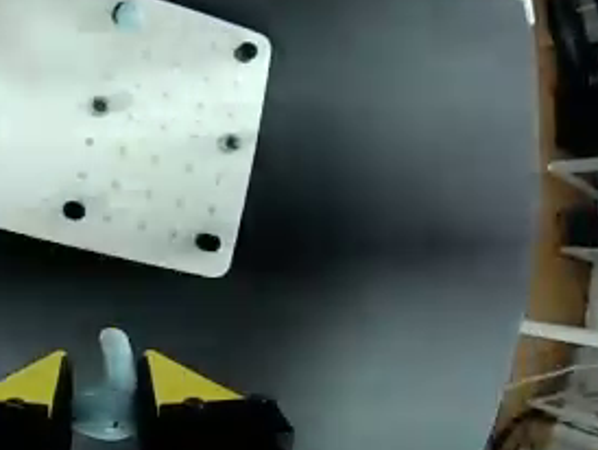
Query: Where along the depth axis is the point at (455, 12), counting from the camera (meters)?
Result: 0.411 meters.
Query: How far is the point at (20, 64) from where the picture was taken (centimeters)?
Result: 21.1 centimeters.
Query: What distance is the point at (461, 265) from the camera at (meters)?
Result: 0.411 meters.
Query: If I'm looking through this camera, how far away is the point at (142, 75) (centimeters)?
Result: 24.8 centimeters.
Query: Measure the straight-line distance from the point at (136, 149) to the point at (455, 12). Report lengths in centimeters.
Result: 34.7 centimeters.
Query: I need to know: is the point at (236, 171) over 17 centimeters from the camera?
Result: Yes.
